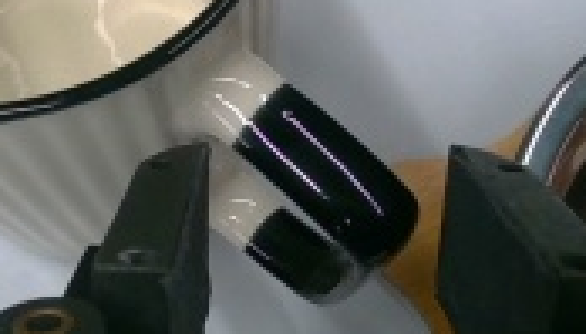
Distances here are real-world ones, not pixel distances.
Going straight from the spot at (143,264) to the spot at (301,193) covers 1.6 in.
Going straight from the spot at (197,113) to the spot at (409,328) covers 3.8 in.
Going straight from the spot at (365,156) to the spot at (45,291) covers 4.1 in.
